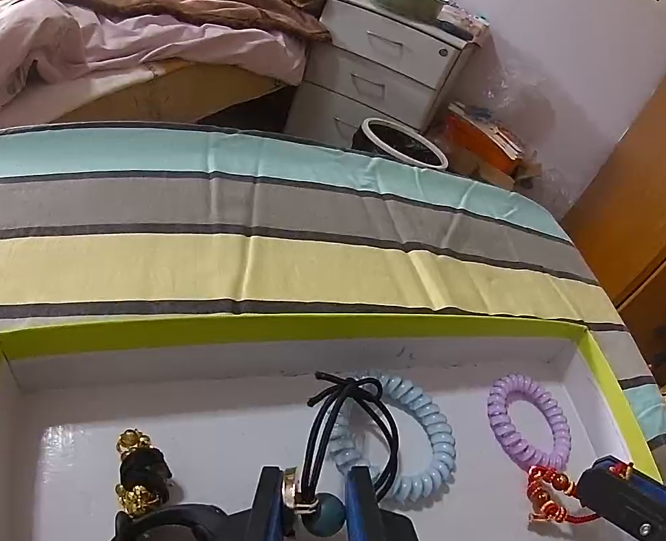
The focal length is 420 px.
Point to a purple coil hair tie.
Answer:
(530, 426)

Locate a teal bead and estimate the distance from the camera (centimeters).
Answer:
(328, 511), 11.0 centimeters

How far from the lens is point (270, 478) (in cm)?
10.0

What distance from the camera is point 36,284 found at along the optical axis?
153 mm

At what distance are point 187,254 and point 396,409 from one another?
11.9 cm

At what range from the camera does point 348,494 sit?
102 mm

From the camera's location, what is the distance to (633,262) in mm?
805

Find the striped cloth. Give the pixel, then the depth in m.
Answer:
(187, 247), 0.196 m

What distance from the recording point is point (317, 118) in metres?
1.241

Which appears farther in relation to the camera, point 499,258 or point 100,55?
point 100,55

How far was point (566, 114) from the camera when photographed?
131.5 cm

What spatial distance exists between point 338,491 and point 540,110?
62.62 inches

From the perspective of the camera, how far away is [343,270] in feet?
0.721

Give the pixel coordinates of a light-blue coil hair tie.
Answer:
(420, 433)

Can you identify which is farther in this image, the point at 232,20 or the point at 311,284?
the point at 232,20

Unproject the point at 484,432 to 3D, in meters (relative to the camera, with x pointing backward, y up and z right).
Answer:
(-0.170, -0.069, 0.069)

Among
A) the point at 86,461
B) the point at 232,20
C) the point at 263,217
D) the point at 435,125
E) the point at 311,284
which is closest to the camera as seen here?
the point at 86,461

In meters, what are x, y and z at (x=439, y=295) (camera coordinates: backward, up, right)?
(-0.231, -0.012, 0.059)

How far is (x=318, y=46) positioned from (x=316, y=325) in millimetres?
1173

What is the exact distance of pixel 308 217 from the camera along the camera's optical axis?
0.798 feet

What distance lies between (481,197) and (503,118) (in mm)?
1258
